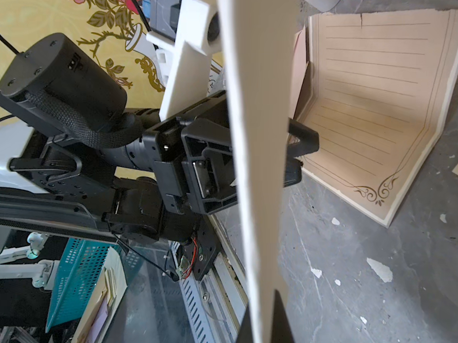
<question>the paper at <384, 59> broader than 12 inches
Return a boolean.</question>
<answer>False</answer>
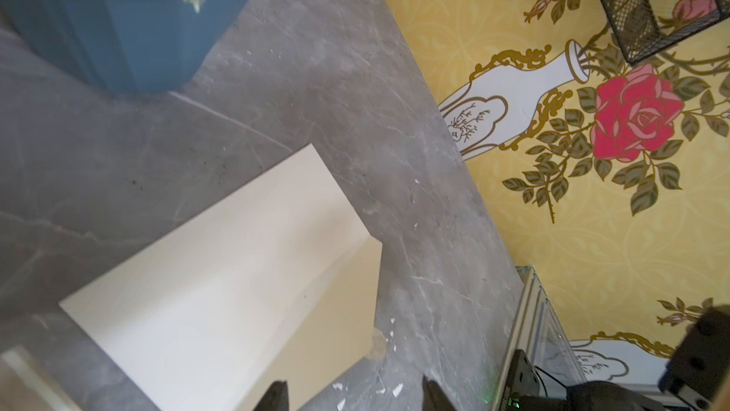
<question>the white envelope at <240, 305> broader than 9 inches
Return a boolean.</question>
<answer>False</answer>
